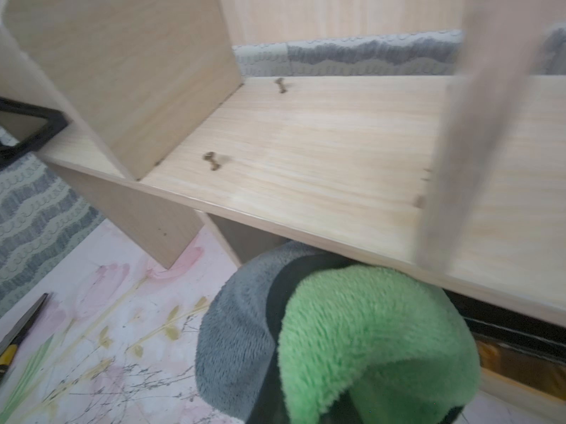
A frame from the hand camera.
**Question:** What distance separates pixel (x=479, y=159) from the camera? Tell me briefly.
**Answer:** It's about 5.2 cm away.

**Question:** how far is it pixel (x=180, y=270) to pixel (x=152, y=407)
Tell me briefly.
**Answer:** It comes to 18.6 cm.

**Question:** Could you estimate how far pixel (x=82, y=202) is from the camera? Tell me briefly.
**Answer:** About 60.4 cm.

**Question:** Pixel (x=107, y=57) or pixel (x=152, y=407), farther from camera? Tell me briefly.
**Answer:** Pixel (x=152, y=407) is the more distant one.

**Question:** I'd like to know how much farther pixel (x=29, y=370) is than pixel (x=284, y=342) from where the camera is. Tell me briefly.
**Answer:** About 32.7 cm further away.

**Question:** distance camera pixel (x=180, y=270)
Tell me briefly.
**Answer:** The camera is 44.4 cm from pixel (x=180, y=270).

